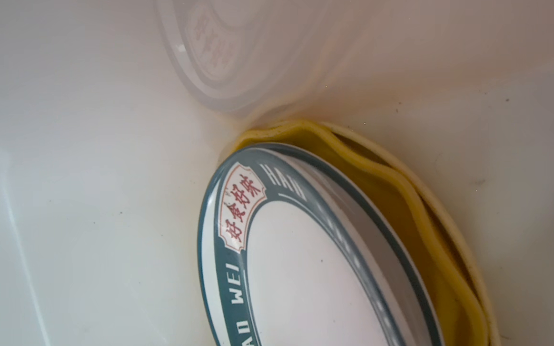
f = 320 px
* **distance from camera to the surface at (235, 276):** 19.7 cm
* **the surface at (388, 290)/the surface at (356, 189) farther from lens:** The surface at (356, 189)
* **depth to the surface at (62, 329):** 20.3 cm
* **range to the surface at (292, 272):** 15.6 cm
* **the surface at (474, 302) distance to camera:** 9.7 cm
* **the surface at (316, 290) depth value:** 14.2 cm
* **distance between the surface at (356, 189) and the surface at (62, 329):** 19.0 cm
